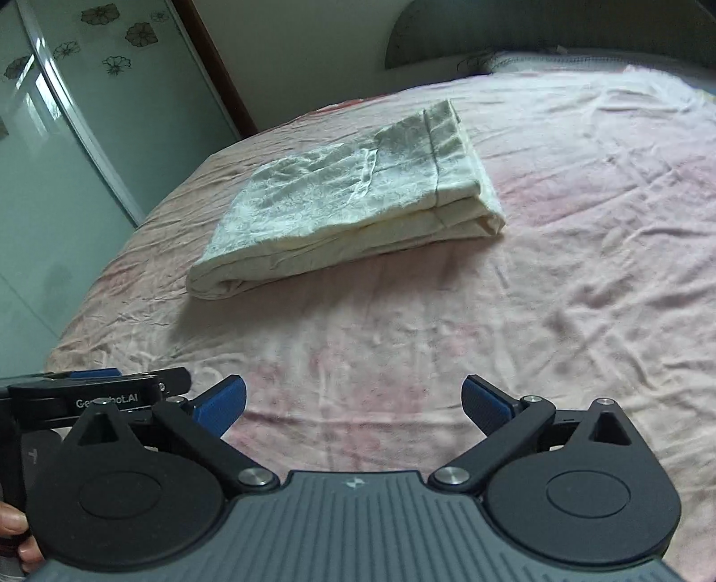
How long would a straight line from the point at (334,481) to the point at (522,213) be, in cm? The distance separating the point at (334,481) and the point at (522,213) is roughly 24.7 cm.
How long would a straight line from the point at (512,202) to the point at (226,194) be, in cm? The distance separating the point at (512,202) and the point at (226,194) is roughly 43.9 cm.
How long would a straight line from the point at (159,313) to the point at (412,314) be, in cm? The distance separating the point at (159,313) and the point at (412,314) is roughly 28.9 cm.
